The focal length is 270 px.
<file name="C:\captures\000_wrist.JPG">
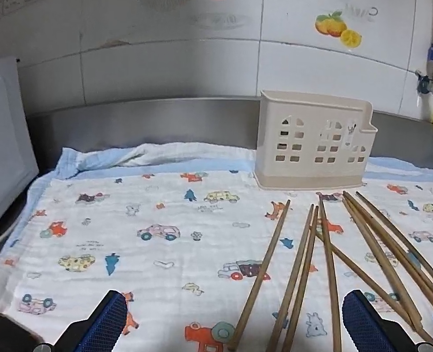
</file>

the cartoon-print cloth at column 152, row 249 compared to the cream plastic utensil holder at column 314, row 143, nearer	cartoon-print cloth
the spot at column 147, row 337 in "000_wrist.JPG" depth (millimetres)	201
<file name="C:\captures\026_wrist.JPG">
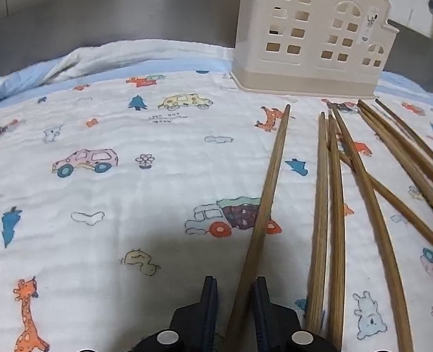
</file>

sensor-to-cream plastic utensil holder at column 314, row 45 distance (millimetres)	248
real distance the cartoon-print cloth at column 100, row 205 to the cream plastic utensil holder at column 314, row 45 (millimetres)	248
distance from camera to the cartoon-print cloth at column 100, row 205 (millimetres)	157
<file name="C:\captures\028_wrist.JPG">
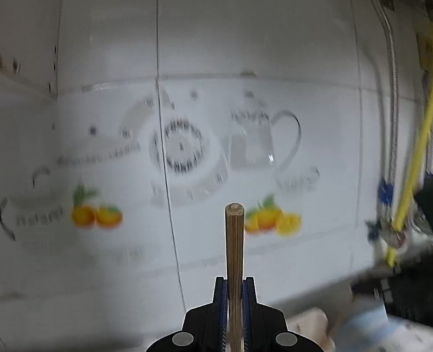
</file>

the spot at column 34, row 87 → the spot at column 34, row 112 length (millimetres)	33
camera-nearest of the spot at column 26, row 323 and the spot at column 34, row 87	spot at column 34, row 87
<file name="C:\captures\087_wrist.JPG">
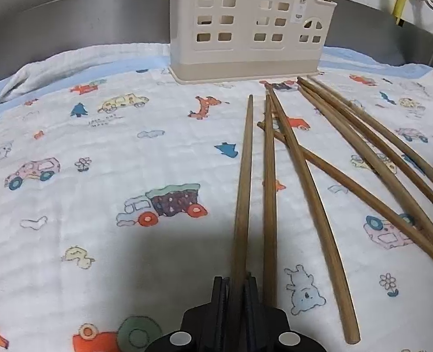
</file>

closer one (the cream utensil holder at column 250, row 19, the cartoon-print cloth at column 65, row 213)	cartoon-print cloth
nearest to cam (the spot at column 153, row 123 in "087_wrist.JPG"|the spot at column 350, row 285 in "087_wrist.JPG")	spot at column 350, row 285 in "087_wrist.JPG"
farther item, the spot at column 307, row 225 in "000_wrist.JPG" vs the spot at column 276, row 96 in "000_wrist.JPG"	spot at column 276, row 96 in "000_wrist.JPG"
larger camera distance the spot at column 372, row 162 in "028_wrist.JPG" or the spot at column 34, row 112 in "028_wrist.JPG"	spot at column 372, row 162 in "028_wrist.JPG"
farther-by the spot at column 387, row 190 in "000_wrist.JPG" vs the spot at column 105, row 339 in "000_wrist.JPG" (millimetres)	346
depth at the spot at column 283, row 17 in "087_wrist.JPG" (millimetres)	257
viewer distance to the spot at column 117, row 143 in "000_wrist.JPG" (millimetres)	495
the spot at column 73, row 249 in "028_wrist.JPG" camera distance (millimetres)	307
